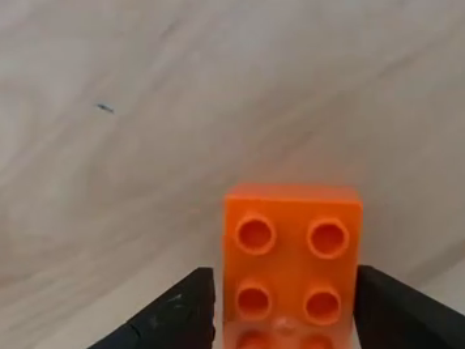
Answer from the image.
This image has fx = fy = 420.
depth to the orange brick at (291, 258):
98 millimeters
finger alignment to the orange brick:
Right by 2 millimeters; up by 13 millimeters
